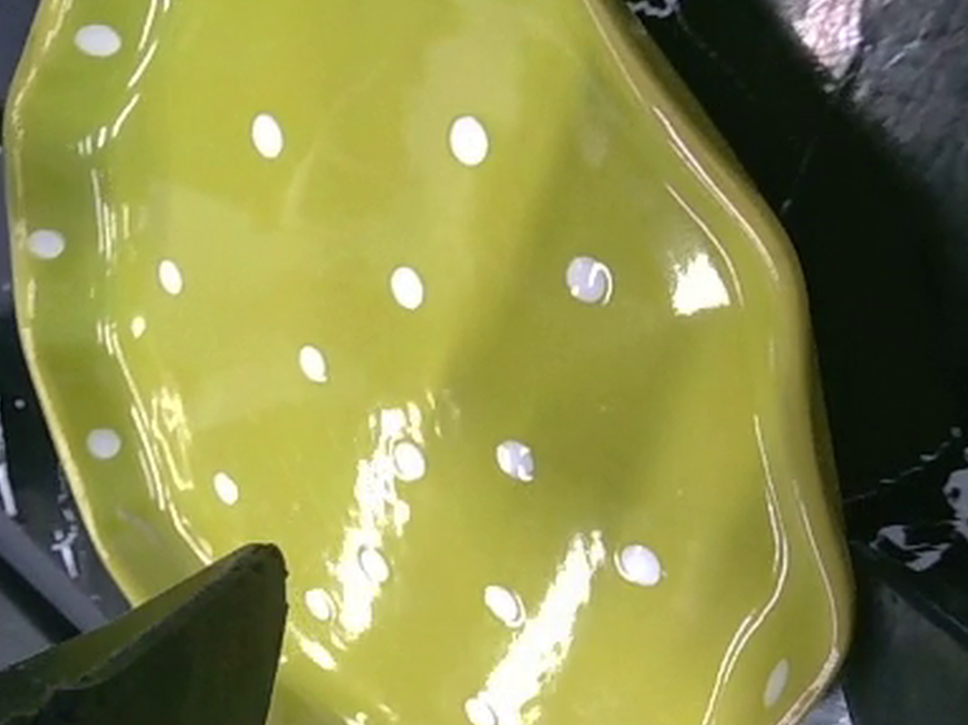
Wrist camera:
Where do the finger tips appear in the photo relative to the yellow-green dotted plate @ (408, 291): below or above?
Below
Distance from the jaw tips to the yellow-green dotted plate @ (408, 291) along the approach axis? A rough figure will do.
49 mm
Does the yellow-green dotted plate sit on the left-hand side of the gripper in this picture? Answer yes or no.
Yes
